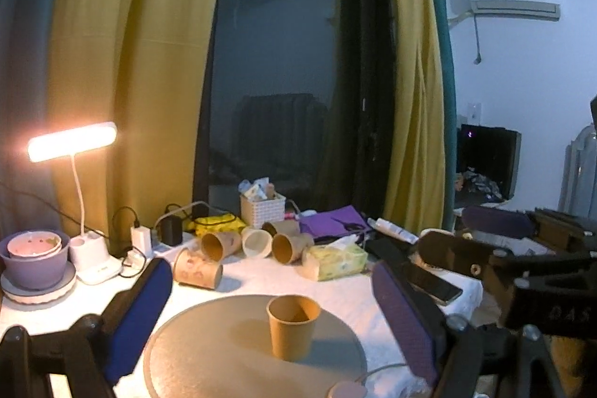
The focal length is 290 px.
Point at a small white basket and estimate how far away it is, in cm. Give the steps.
Position in the image: (254, 214)
Opposite edges: (241, 211), (284, 210)
Size in pixels = √((284 − 241)² + (211 − 210)²) = 43 px
Real size ≈ 11.8 cm
Distance = focal length × real size / size in pixels = 290 × 11.8 / 43 = 79.6 cm
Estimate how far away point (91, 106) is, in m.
0.476
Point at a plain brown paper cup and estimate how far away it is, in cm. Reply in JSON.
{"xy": [294, 314], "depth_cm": 38.7}
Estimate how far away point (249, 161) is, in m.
0.972
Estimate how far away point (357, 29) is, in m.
1.224
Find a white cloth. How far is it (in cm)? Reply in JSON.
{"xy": [257, 278], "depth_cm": 59.0}
